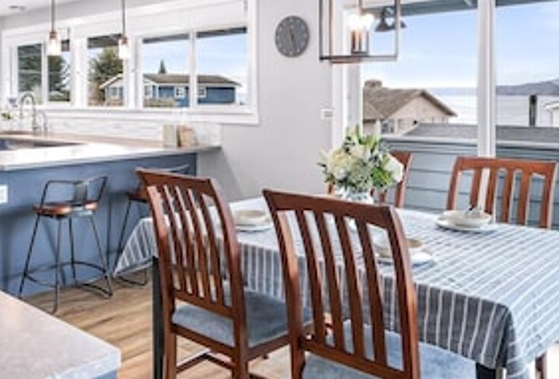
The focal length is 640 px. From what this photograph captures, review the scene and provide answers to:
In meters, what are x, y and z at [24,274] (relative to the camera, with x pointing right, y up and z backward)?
(-1.66, -0.55, -4.10)

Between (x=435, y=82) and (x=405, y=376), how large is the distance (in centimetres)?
249

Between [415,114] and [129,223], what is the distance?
2227 millimetres

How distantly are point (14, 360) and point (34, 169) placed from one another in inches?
133

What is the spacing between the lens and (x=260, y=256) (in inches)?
91.1

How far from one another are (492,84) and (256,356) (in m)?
2.24

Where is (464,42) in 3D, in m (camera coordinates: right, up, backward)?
(1.09, 0.88, -3.83)

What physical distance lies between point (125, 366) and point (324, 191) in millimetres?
1817

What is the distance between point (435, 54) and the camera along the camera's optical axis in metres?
3.97

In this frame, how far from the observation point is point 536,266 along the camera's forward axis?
217 centimetres

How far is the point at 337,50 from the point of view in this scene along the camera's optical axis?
4.22m

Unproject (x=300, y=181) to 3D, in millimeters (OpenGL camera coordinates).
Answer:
(133, 67, -4524)

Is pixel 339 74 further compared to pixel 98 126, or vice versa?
pixel 98 126

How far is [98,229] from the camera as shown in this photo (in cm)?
457

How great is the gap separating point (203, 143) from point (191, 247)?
2.75 metres

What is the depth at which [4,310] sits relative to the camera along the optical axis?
1139 millimetres

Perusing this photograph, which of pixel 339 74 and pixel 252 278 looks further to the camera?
pixel 339 74

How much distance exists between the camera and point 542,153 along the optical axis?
3.86m

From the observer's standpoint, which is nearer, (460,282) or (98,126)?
(460,282)

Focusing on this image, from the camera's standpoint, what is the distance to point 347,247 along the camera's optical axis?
188 cm

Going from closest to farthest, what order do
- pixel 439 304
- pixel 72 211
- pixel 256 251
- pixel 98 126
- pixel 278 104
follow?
pixel 439 304
pixel 256 251
pixel 72 211
pixel 278 104
pixel 98 126

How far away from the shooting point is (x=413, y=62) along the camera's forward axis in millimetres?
4067

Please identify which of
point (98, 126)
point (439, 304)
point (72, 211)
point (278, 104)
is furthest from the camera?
point (98, 126)
